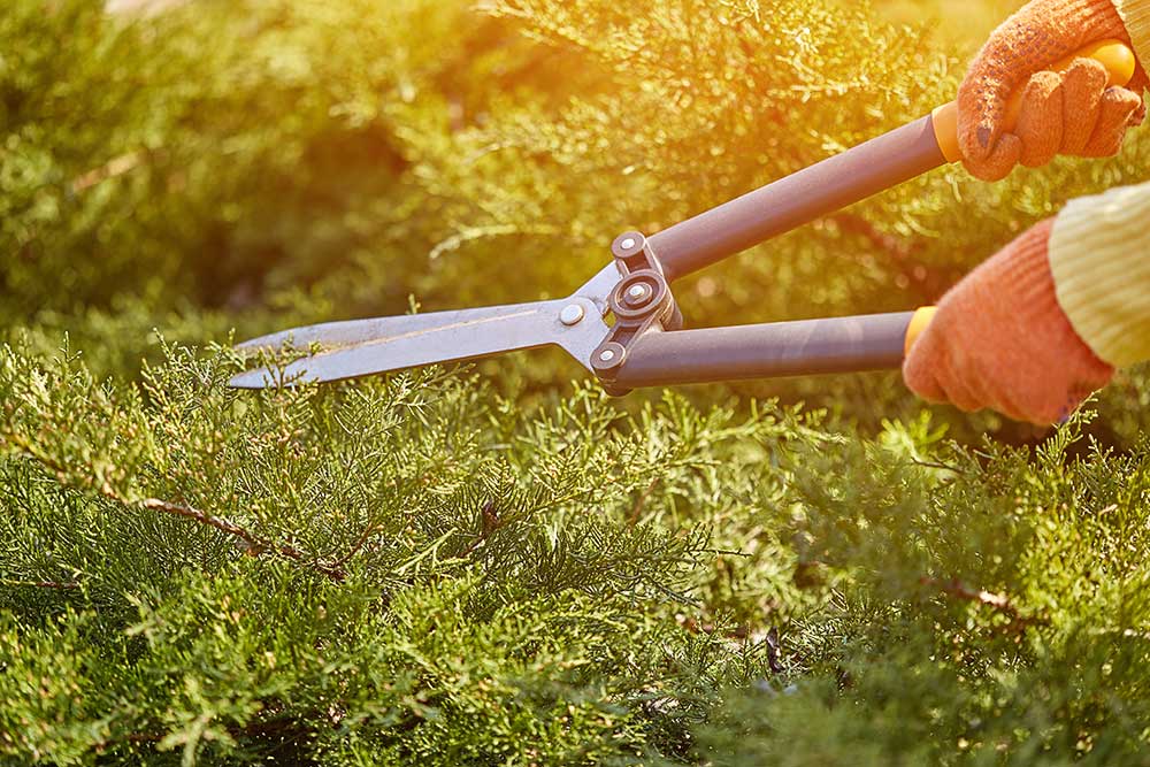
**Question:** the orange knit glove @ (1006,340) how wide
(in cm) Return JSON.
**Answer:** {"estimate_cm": 8.8}

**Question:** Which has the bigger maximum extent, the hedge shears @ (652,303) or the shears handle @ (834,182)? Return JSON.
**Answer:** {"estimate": "hedge shears"}

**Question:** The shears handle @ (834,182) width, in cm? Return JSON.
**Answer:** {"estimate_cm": 3.0}

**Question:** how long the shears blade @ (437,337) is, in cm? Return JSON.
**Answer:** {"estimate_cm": 24.9}

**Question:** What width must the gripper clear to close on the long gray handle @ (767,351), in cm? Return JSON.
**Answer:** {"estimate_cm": 2.9}

